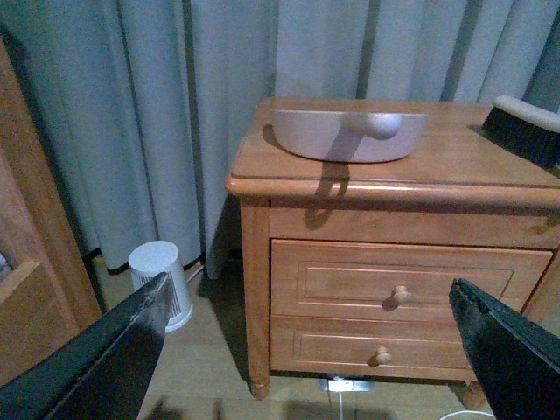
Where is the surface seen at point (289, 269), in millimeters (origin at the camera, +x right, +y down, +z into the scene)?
(14, 76, 493)

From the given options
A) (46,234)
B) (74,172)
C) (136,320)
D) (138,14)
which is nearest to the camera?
(136,320)

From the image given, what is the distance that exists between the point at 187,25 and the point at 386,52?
15.23 inches

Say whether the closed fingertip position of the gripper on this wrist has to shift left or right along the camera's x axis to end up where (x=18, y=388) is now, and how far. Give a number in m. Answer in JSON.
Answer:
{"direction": "left", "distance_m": 0.055}

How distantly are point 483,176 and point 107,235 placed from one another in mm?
834

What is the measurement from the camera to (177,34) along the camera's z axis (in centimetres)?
68.4

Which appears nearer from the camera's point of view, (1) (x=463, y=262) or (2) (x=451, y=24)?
(1) (x=463, y=262)

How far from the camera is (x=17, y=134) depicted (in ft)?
1.277

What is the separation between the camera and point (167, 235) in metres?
0.893

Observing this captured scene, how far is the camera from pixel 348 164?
455mm

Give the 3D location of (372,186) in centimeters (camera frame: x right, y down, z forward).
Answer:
(10.8, -3.3, 40.9)

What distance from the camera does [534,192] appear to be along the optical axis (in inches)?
15.77

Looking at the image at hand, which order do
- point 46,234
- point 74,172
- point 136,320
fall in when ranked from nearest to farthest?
point 136,320, point 46,234, point 74,172

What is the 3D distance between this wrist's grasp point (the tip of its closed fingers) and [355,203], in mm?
335

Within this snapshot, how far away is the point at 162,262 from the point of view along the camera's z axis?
0.772 meters

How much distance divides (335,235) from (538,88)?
0.582 meters

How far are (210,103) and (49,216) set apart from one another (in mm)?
390

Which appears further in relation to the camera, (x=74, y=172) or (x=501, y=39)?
(x=74, y=172)

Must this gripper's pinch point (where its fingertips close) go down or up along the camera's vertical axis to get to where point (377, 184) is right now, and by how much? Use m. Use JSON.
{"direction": "up", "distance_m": 0.057}

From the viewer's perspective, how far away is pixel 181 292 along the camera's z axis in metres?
0.816

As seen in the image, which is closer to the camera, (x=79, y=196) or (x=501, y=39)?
(x=501, y=39)

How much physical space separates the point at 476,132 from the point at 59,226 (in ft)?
2.142

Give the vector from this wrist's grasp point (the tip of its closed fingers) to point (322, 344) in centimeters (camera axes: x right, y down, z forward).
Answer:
(6.2, 19.4, 47.9)

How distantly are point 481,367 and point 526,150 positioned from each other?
19.31 inches

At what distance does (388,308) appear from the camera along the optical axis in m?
0.524

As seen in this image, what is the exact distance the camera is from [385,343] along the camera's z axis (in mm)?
570

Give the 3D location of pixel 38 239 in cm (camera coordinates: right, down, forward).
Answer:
(-30.3, 3.1, 43.6)
